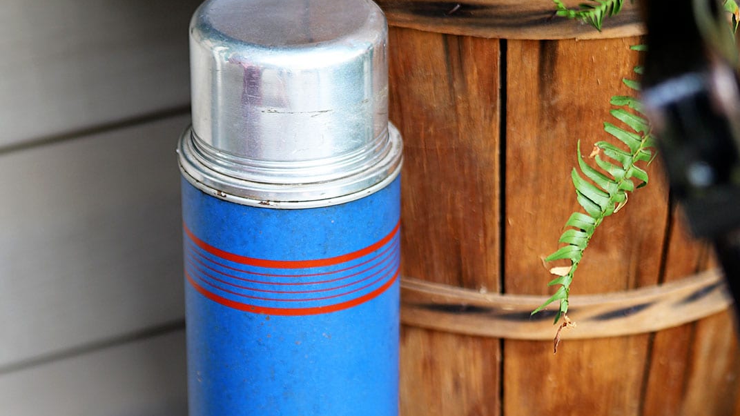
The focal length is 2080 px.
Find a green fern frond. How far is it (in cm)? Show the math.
Position in the image: (602, 189)
Endpoints: (538, 310), (640, 70)
Span in pixels = sqrt((640 - 538)^2 + (310 - 70)^2) = 261 px
Actual span ≈ 11.2 cm
Depth = focal length * actual span / span in pixels = 2080 * 11.2 / 261 = 89.3 cm
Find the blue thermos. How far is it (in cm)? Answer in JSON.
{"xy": [293, 349], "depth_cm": 94.7}
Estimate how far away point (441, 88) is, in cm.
98.7
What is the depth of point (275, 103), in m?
0.89
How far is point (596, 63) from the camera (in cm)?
96.8
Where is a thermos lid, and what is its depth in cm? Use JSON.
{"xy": [288, 96], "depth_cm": 88.3}
